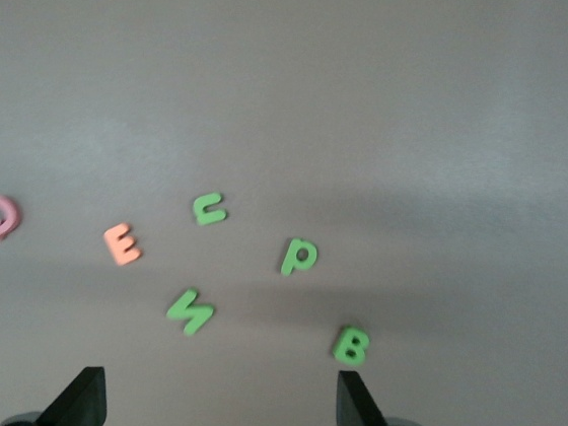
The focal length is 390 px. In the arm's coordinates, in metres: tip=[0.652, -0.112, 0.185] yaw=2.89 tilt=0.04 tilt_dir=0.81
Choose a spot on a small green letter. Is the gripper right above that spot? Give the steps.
Small green letter: pixel (298, 245)
Going straight down, the gripper lands at: (238, 287)
Error right in the image ≈ 0.050 m
Error up in the image ≈ 0.037 m
Image right, in the arm's axes = (cos(yaw), sin(yaw)) = (cos(2.89), sin(2.89)) = (-0.969, 0.249)
Image up, in the arm's axes = (-sin(yaw), cos(yaw)) = (-0.249, -0.969)
Move = error right × image right + error up × image up = 0.050 × (-0.969, 0.249) + 0.037 × (-0.249, -0.969) = (-0.058, -0.023) m
Target = tip + move = (0.652, -0.112) + (-0.058, -0.023) = (0.594, -0.135) m
Distance to move = √((-0.058)² + (-0.023)²) = 0.062 m
Lined up (within 0.02 m)? 0.062 ≥ 0.02, so no
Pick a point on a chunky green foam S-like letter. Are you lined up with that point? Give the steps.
Chunky green foam S-like letter: pixel (184, 309)
Going straight down, the gripper lands at: (238, 287)
Error right in the image ≈ -0.048 m
Error up in the image ≈ -0.019 m
Image right, in the arm's axes = (cos(yaw), sin(yaw)) = (cos(2.89), sin(2.89)) = (-0.969, 0.249)
Image up, in the arm's axes = (-sin(yaw), cos(yaw)) = (-0.249, -0.969)
Move = error right × image right + error up × image up = -0.048 × (-0.969, 0.249) + (-0.019) × (-0.249, -0.969) = (0.051, 0.006) m
Target = tip + move = (0.652, -0.112) + (0.051, 0.006) = (0.703, -0.106) m
Distance to move = √(0.051² + 0.006²) = 0.051 m
Lined up (within 0.02 m)? 0.051 ≥ 0.02, so no
